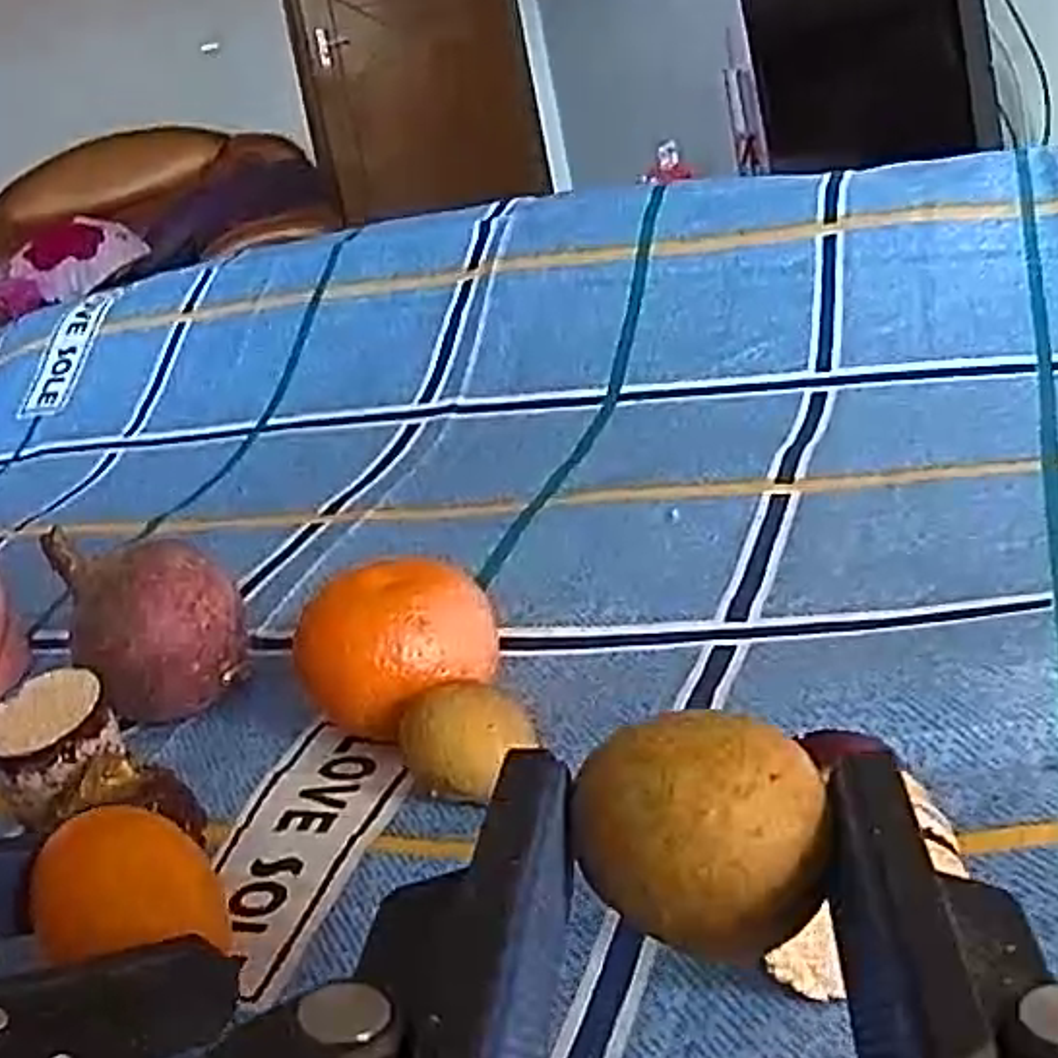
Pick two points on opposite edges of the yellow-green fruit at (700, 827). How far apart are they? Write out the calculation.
Real size ≈ 2.5 cm
Edges: (700, 712), (700, 956)
Size in pixels = 956 − 712 = 244 px
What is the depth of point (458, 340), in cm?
48.2
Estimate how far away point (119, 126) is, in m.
3.876
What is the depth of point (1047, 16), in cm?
162.5
